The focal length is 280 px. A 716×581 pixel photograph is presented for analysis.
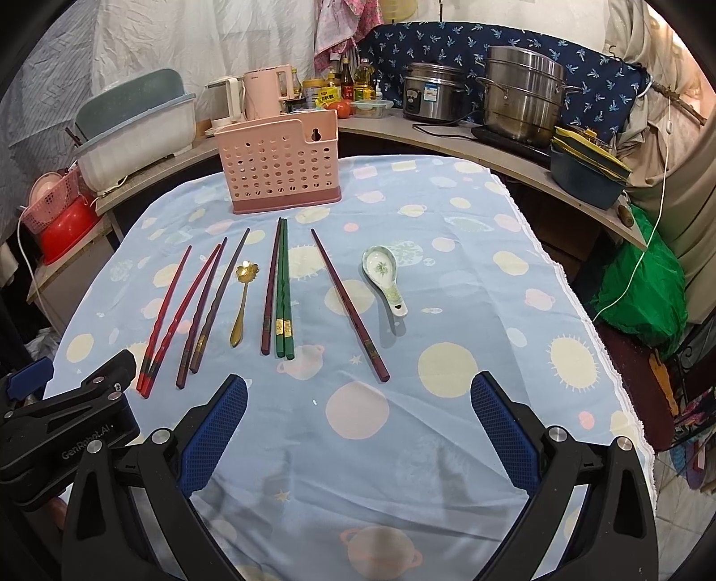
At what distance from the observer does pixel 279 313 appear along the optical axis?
0.27 m

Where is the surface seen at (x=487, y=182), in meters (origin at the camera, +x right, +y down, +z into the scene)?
(0.244, -0.227, 0.459)

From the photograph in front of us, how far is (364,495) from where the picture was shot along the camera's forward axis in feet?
0.49

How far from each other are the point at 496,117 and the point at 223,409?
970 mm

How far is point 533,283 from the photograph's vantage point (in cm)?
28.3

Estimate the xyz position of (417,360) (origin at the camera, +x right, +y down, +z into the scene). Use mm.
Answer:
(48, 51, 227)

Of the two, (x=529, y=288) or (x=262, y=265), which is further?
(x=262, y=265)

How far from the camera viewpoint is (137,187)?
48.3 centimetres

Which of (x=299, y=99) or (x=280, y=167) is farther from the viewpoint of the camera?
(x=299, y=99)

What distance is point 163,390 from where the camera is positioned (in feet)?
0.67

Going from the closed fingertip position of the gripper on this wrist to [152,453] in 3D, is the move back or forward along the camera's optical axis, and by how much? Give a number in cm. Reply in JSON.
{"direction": "back", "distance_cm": 7.6}

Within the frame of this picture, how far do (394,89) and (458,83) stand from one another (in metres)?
0.54

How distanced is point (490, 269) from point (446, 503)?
0.25 m

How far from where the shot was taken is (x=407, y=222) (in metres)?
0.37

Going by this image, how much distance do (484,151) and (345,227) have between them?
572 mm

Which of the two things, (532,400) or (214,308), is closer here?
(532,400)

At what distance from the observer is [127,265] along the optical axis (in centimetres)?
34.4

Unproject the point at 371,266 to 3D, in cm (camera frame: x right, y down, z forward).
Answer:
(1.3, -3.8, 31.1)

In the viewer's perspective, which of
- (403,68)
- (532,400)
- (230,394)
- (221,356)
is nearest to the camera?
(230,394)

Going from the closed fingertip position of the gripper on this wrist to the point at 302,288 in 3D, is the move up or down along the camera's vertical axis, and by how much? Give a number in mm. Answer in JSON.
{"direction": "up", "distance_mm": 50}

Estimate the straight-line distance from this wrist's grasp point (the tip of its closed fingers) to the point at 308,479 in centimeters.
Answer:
9.8

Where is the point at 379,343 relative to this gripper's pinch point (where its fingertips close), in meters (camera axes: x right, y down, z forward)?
(0.016, 0.001, 0.113)

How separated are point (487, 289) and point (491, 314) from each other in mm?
35

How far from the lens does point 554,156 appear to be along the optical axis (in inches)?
19.54

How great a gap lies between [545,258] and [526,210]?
472mm

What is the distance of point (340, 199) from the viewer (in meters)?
0.43

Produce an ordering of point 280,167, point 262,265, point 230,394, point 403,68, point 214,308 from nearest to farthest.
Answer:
point 230,394
point 214,308
point 262,265
point 280,167
point 403,68
